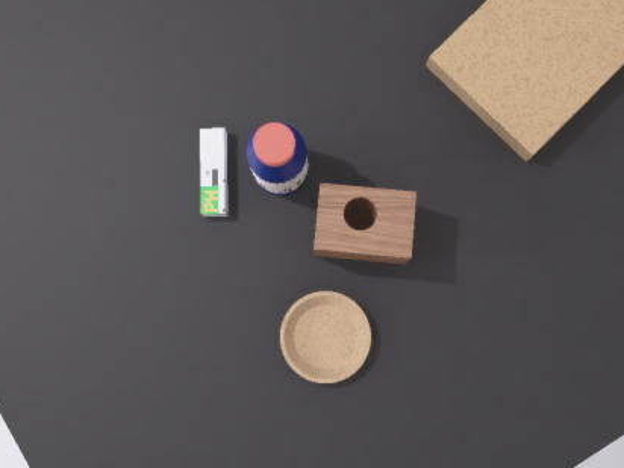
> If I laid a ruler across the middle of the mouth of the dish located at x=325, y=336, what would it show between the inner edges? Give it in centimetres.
6.7
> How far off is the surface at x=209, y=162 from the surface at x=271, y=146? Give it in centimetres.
10.8
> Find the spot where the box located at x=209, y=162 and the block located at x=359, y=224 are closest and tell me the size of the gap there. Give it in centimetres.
7.6
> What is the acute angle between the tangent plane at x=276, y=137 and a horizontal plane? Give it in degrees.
0
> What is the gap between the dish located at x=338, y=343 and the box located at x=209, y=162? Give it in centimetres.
9.3
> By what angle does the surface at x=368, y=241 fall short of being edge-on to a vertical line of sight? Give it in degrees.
90
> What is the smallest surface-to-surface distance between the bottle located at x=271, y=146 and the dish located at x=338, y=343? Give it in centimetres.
8.5
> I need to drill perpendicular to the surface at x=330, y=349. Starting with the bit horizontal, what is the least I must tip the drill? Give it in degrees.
90
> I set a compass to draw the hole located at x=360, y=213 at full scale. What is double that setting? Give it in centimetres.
2.6
